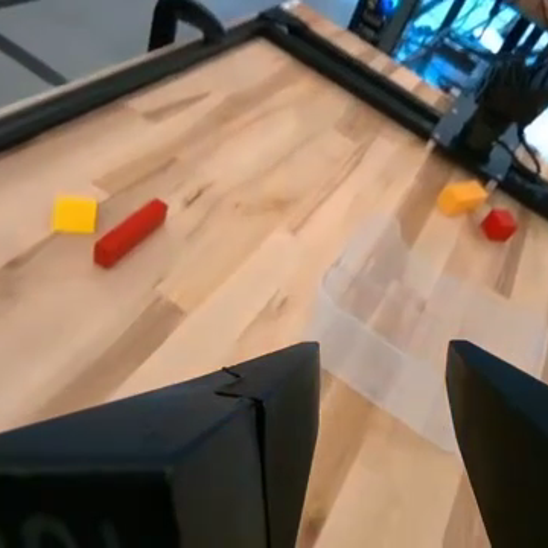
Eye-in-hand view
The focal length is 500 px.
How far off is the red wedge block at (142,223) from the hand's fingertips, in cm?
approx 36.3 cm
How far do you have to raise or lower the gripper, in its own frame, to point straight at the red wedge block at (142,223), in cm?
Move the gripper 4.3 cm down.
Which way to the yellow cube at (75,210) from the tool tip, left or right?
That's left.
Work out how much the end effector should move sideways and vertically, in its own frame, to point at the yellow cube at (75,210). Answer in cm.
It's 23.2 cm left and 3.1 cm down in the gripper's frame.
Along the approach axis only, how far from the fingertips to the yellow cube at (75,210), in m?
Around 0.310 m forward.
